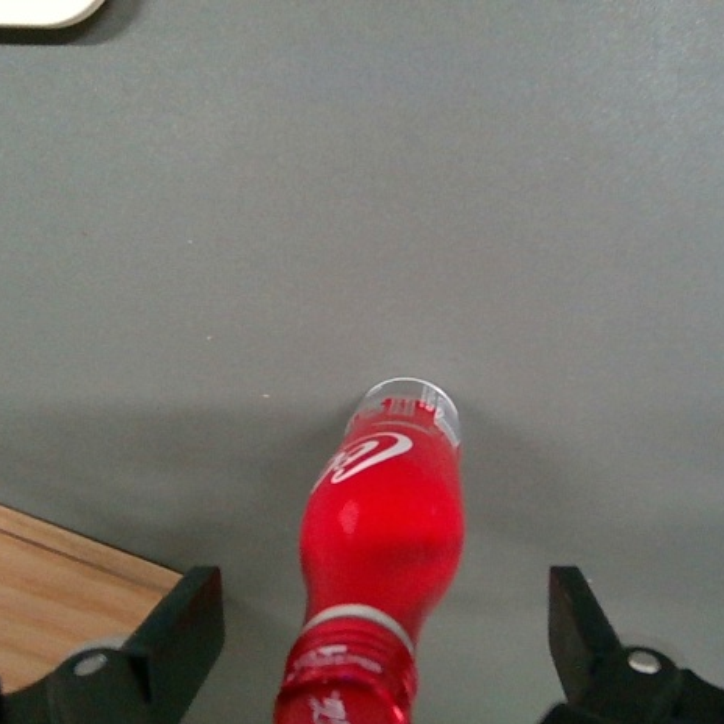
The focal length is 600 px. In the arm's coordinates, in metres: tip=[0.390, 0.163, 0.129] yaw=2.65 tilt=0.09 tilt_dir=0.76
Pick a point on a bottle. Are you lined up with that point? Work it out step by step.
Bottle: at (386, 523)
Where the gripper would land: (378, 581)
Error right in the picture ≈ 0.001 m
Error up in the picture ≈ 0.012 m
Picture right, in the arm's axes = (cos(yaw), sin(yaw)) = (cos(2.65), sin(2.65)) = (-0.882, 0.472)
Picture up, in the arm's axes = (-sin(yaw), cos(yaw)) = (-0.472, -0.882)
Move = error right × picture right + error up × picture up = 0.001 × (-0.882, 0.472) + 0.012 × (-0.472, -0.882) = (-0.007, -0.010) m
Goal = tip + move = (0.390, 0.163) + (-0.007, -0.010) = (0.383, 0.153) m
Distance to move = √((-0.007)² + (-0.010)²) = 0.012 m
Lined up (within 0.02 m)? 0.012 < 0.02, so yes
